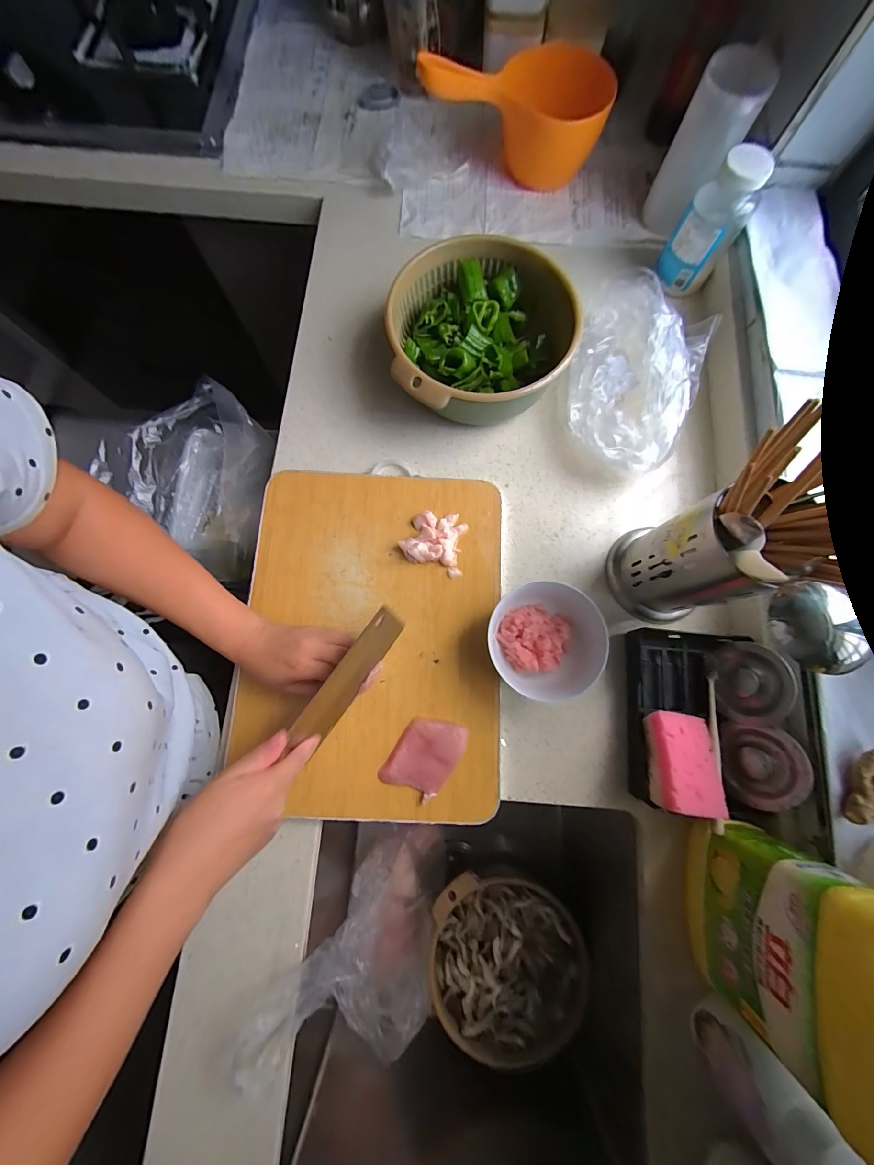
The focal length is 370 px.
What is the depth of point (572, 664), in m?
0.389
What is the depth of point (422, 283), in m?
0.440
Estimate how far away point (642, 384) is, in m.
0.429
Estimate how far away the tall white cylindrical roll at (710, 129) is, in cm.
51.2
